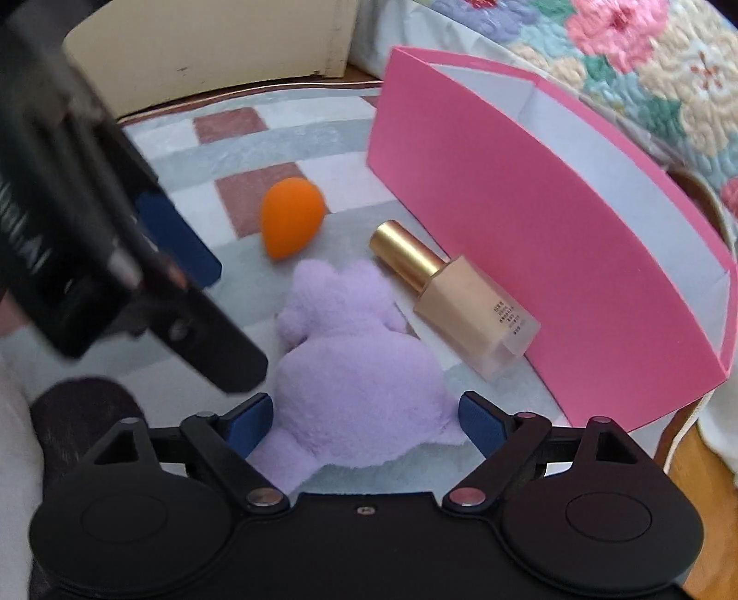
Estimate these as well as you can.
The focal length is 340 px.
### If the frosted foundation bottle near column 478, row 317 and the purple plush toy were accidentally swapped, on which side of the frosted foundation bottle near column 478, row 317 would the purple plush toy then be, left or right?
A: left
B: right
B: right

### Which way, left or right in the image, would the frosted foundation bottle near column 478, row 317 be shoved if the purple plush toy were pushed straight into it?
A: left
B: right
B: right

